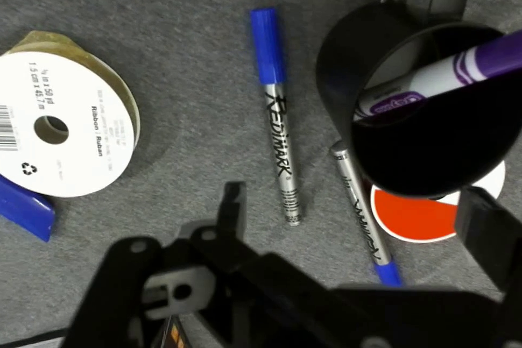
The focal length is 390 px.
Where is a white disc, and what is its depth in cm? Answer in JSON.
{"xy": [73, 122], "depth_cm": 25.3}
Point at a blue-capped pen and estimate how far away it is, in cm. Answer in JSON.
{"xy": [281, 143], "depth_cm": 28.7}
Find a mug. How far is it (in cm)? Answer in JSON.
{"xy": [437, 143], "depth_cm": 23.2}
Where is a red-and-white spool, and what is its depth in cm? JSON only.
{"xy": [413, 215], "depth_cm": 31.2}
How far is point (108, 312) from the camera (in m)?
0.084
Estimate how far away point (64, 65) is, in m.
0.236
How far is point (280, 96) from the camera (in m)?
0.267
